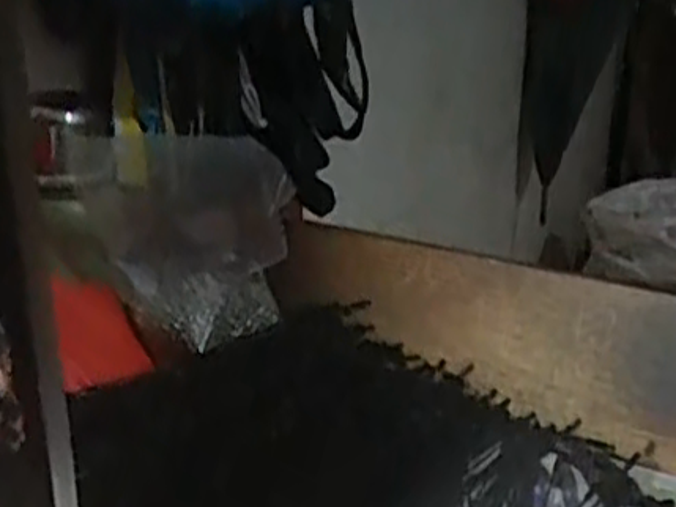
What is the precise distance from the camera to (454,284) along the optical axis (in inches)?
24.46

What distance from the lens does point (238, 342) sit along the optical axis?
0.599 meters

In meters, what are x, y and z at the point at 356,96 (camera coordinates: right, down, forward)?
(0.020, -0.164, 1.001)

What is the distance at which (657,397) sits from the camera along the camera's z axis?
58.7cm

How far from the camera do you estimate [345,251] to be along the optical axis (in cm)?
63.0

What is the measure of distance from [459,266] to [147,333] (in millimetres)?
206

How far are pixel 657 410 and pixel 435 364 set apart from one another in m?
0.144

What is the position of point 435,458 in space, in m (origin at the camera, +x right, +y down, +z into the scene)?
(0.059, 0.124, 0.574)

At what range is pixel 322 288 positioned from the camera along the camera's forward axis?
0.642 meters

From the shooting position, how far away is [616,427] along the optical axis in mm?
601

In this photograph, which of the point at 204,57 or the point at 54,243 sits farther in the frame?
the point at 204,57

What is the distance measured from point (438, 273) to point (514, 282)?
0.051 metres

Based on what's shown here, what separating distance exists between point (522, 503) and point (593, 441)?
0.100 m

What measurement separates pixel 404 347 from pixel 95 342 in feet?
0.668

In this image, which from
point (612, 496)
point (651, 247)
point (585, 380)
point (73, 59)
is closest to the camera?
point (612, 496)

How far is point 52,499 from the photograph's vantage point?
21.6 centimetres

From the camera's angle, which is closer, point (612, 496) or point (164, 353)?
point (612, 496)

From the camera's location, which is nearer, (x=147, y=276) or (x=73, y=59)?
(x=147, y=276)

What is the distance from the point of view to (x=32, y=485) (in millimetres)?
216

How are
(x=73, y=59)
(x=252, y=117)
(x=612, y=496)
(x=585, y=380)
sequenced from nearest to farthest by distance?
1. (x=612, y=496)
2. (x=585, y=380)
3. (x=73, y=59)
4. (x=252, y=117)

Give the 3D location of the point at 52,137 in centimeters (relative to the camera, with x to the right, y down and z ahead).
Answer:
(-19.3, -7.8, 64.6)

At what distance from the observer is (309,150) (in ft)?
3.318

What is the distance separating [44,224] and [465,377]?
0.293 metres
